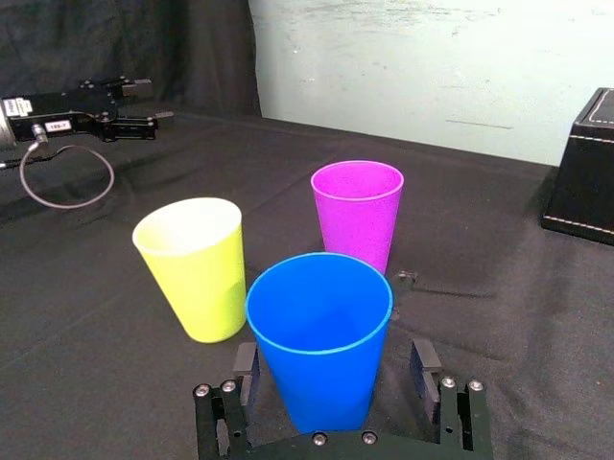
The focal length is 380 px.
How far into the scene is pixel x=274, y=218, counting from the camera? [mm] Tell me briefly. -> The depth is 385 millimeters.
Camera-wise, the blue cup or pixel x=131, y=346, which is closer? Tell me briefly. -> Looks like the blue cup.
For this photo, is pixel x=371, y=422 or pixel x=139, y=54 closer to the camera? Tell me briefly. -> Pixel x=371, y=422.
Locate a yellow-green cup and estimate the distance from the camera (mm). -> x=193, y=266, 205 millimeters
